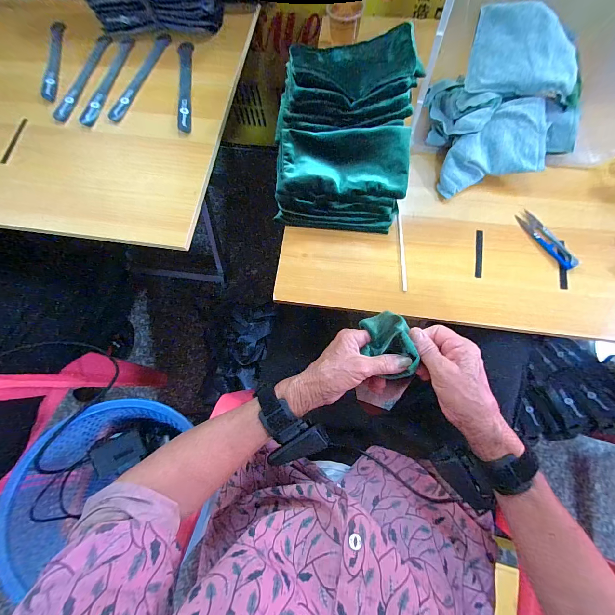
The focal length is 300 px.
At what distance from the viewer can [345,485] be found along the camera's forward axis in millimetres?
365

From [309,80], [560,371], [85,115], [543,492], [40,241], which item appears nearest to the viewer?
[543,492]

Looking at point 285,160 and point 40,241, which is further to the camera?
point 40,241

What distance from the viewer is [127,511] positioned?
0.271m

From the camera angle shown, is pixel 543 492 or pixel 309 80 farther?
pixel 309 80

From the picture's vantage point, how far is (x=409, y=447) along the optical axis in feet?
1.378

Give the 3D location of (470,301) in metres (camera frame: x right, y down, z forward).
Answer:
(0.227, -0.008, 0.412)

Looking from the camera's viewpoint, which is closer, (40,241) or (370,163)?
(370,163)

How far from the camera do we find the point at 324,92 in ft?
1.283

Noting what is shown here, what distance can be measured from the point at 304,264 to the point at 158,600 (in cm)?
37.2

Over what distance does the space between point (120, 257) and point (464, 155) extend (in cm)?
93.4

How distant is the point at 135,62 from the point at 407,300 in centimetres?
61.7

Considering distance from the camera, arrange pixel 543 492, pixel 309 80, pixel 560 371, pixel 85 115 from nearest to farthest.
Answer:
pixel 543 492 → pixel 309 80 → pixel 85 115 → pixel 560 371

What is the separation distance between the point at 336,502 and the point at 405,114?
1.588 feet

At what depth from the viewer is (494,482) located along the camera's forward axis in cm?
30.3

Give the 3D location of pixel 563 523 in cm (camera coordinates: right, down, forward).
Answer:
(24.2, 20.4, 27.9)

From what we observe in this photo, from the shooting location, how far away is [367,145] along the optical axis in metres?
0.405

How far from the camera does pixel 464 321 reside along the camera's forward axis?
40.5cm

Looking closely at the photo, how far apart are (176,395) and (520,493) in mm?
834

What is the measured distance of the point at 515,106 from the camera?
427mm

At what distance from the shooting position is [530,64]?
41.3 cm

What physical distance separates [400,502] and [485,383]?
17.6 cm

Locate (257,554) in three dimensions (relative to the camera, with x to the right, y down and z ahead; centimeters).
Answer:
(-4.4, 21.8, 26.1)
